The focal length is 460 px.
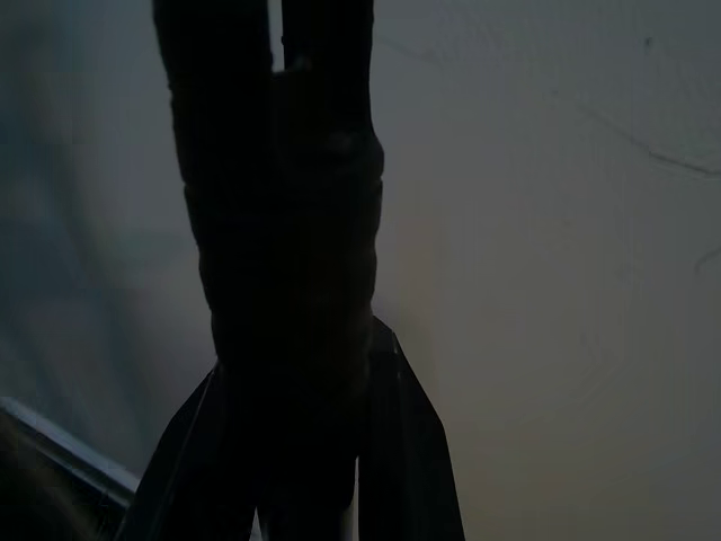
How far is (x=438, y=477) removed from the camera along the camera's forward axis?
0.208ft

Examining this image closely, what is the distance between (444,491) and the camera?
0.205ft

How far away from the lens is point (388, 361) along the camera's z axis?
76 mm

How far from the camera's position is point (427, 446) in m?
0.07

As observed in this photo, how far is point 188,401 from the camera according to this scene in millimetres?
77

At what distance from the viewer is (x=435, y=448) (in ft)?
0.22

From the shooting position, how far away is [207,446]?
0.07 meters

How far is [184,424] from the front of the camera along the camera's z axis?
0.238 feet
